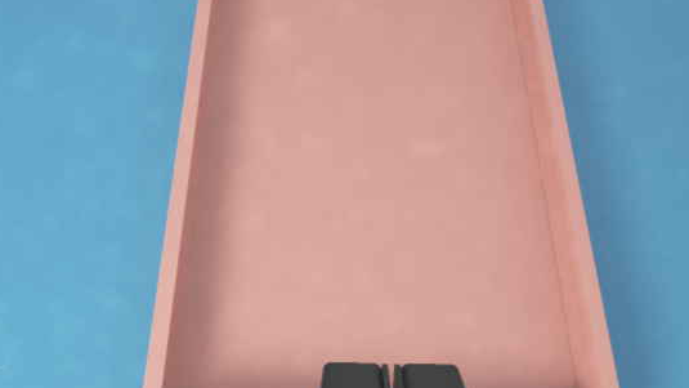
Q1. Which one is deeper in the image, pixel <626, 1> or pixel <661, 378>?
A1. pixel <626, 1>

Q2. Pixel <589, 329> — depth?
A2. 21.6 cm

Q3. what depth is pixel <283, 92> at
A3. 27.2 cm

Q4. What's the range from the camera to the tray at <375, 208>?
A4. 24.9 cm

